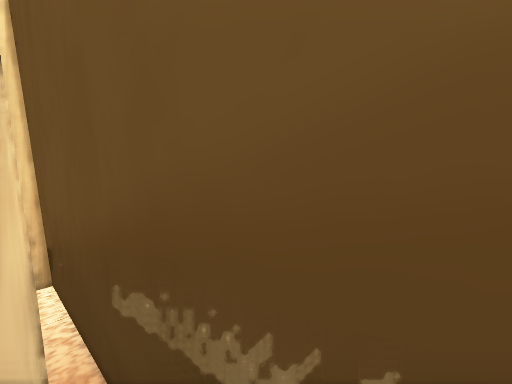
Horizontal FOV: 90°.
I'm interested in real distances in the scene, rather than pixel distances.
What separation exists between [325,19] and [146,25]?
18.7 centimetres

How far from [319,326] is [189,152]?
0.462 ft

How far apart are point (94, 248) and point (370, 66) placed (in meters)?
0.59

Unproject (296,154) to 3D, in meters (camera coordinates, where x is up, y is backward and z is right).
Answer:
(0.017, -0.118, 0.019)

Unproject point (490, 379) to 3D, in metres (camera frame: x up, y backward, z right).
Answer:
(-0.055, -0.075, 0.069)

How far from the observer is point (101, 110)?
0.36 meters

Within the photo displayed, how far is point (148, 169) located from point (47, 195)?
1.46m

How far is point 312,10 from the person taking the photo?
4.08 inches

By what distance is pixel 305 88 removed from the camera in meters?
0.11

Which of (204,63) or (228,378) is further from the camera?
(228,378)

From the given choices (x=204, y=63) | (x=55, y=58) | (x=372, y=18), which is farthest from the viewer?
(x=55, y=58)

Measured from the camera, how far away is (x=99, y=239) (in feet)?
1.54

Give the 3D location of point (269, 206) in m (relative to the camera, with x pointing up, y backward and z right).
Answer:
(-0.008, -0.134, 0.007)

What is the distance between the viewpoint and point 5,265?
0.222 ft

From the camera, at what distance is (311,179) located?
0.11m

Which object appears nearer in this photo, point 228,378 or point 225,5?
point 225,5

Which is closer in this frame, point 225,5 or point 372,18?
point 372,18

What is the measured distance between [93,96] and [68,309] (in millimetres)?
1203

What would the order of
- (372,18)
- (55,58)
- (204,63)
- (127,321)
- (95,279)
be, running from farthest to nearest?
1. (55,58)
2. (95,279)
3. (127,321)
4. (204,63)
5. (372,18)

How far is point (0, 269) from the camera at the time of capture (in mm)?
56

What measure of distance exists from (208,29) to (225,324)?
19.4cm

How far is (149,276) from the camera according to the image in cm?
28.8

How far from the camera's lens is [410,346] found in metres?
0.09
